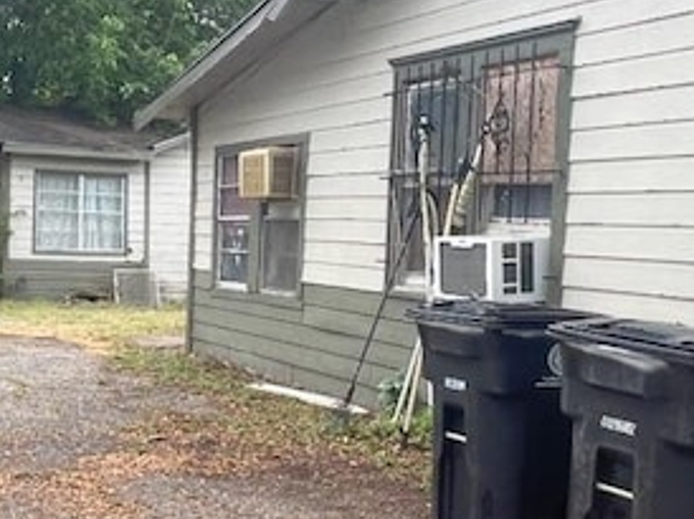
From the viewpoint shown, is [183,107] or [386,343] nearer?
[386,343]

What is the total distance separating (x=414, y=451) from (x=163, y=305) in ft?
38.7

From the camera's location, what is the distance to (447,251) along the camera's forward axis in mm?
6235

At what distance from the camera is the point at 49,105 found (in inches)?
879

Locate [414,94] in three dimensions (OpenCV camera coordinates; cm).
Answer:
(43, -108, 726)

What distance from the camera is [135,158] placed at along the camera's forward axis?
17901mm

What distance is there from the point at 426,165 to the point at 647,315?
2.06 metres

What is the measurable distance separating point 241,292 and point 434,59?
134 inches

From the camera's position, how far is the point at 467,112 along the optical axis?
22.2 ft

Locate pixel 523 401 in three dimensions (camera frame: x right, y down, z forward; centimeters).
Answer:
(72, 59, 465)

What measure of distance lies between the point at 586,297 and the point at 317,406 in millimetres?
2720

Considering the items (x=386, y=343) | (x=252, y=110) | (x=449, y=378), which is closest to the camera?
(x=449, y=378)

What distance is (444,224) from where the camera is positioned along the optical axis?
22.1 feet

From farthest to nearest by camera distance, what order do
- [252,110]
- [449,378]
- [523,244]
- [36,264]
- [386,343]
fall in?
[36,264], [252,110], [386,343], [523,244], [449,378]

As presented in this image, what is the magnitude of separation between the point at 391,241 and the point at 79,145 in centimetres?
1132

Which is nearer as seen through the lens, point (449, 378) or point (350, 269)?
point (449, 378)

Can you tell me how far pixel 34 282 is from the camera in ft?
56.5

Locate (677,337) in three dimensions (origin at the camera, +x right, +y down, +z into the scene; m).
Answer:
(1.12, 0.27, 3.87)

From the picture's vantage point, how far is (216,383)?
8941mm

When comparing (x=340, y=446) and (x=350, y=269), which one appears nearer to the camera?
(x=340, y=446)

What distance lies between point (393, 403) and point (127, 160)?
1178cm

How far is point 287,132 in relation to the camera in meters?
8.87

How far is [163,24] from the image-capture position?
23.5 metres
